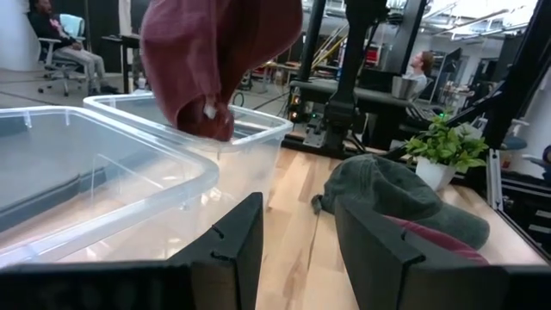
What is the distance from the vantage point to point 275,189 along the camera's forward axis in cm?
52.4

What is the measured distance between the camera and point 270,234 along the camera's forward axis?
0.397 m

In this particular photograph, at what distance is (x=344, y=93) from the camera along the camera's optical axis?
69.9 centimetres

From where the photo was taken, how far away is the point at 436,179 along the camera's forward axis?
23.81 inches

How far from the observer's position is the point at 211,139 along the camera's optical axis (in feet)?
0.953

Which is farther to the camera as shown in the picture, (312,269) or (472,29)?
(472,29)

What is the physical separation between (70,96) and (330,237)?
13.128ft

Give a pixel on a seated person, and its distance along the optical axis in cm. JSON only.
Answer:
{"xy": [65, 52], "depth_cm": 346.2}

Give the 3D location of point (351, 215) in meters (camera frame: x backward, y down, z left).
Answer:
(-0.088, 0.018, -0.023)

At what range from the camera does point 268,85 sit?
472.1cm

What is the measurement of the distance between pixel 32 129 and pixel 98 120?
0.276ft

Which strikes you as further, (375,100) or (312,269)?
(375,100)

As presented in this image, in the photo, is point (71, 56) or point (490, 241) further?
point (71, 56)

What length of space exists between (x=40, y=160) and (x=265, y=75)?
4.531 meters

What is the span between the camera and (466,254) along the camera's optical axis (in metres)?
0.317

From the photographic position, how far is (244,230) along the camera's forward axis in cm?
7.3

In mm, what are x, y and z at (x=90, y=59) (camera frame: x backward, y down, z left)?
(-3469, -1231, 2354)

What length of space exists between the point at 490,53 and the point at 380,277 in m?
5.188
